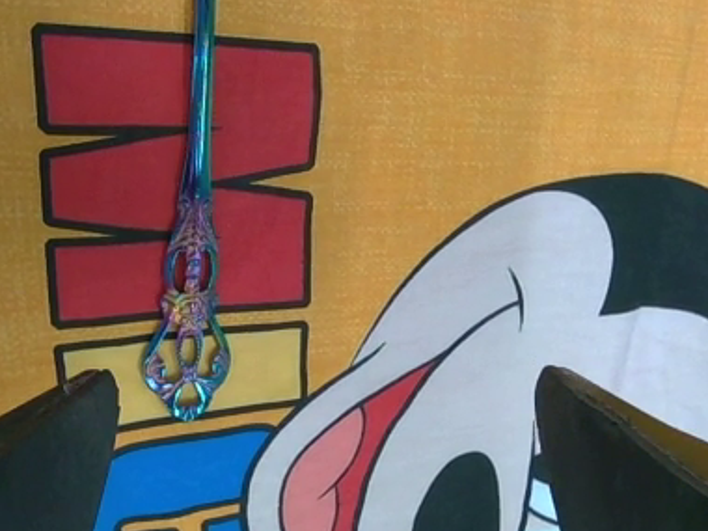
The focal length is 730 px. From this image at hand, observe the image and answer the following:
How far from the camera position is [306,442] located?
232mm

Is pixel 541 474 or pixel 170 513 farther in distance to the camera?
pixel 541 474

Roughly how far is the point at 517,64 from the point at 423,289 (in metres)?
0.076

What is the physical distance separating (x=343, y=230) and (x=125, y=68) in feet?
0.254

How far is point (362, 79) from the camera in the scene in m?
0.209

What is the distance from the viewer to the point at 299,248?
0.214 meters

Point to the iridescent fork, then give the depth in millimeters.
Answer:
(198, 125), 189 millimeters

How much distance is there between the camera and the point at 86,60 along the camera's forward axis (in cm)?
17.4

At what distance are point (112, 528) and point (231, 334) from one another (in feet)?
0.221

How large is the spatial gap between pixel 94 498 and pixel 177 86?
10.4 centimetres

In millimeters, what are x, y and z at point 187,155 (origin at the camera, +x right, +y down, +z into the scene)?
(-44, -29, 191)

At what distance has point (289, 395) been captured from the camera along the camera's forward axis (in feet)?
0.737

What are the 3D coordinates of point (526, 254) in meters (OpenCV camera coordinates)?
(0.059, -0.004, 0.254)

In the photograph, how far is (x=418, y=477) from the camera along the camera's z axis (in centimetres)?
25.9

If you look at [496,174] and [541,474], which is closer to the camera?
[496,174]

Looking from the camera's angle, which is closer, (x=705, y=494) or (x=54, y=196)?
(x=705, y=494)

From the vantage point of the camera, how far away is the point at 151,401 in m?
0.204

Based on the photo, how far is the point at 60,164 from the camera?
17.6 cm
